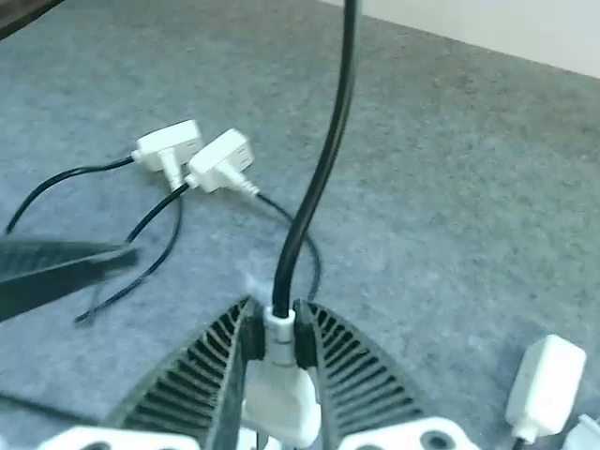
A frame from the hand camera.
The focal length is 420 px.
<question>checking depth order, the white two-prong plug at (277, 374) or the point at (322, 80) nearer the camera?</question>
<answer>the white two-prong plug at (277, 374)</answer>
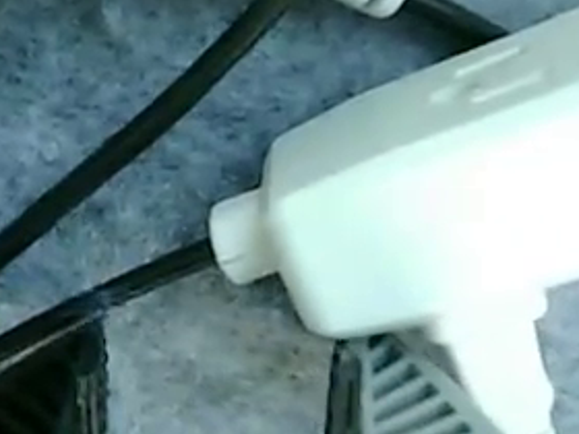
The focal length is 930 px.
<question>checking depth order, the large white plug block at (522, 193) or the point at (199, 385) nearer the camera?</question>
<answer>the large white plug block at (522, 193)</answer>
